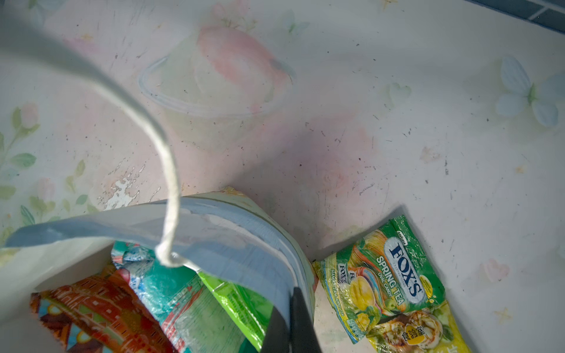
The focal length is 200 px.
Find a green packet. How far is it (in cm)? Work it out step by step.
Location: (379, 281)
Edges: (332, 306), (425, 256)
Span in pixels = sqrt((425 - 332)^2 + (306 - 256)^2) = 106 px
Real span ≈ 15.8 cm
Depth = focal length * real span / span in pixels = 200 * 15.8 / 106 = 29.8 cm
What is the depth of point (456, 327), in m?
0.29
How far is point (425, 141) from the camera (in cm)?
31.1
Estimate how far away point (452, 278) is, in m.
0.31
